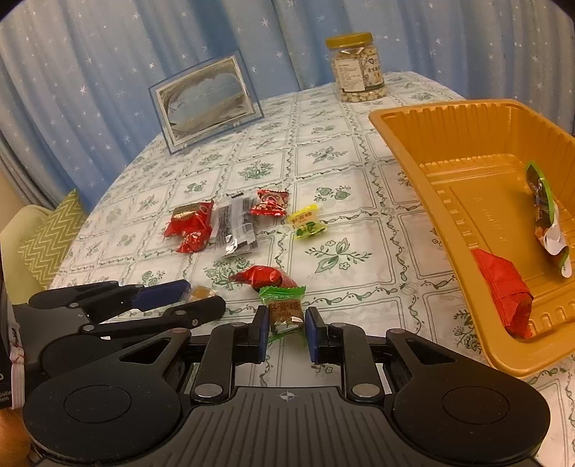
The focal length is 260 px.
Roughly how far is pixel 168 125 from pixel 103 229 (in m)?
0.264

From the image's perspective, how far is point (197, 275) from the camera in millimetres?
255

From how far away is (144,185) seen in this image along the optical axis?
0.475 m

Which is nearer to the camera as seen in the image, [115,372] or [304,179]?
[115,372]

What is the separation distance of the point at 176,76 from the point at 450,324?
0.632 m

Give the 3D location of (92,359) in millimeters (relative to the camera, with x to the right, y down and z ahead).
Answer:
(-96, 54, 98)

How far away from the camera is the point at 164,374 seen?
0.061 metres

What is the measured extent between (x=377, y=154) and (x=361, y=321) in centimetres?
22.1

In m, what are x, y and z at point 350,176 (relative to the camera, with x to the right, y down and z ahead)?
(0.072, -0.082, 0.292)

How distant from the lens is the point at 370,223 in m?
0.233

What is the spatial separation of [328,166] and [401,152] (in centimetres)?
14.4

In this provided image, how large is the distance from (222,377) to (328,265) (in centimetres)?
16.2

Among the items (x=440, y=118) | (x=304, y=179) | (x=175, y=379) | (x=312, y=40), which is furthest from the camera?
(x=312, y=40)

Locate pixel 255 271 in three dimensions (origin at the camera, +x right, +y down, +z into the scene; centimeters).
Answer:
(-2.4, 1.7, 20.6)

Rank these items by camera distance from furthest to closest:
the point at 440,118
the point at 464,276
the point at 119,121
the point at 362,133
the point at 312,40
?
1. the point at 119,121
2. the point at 312,40
3. the point at 362,133
4. the point at 440,118
5. the point at 464,276

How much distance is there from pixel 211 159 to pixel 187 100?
0.182 meters

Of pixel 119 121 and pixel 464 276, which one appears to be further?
pixel 119 121

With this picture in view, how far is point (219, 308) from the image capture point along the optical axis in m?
0.198

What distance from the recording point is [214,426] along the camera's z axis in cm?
4.4

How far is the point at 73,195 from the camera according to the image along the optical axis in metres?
0.811

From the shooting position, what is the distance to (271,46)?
1.895ft

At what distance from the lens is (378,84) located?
0.433 meters

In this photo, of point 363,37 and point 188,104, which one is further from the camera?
point 188,104
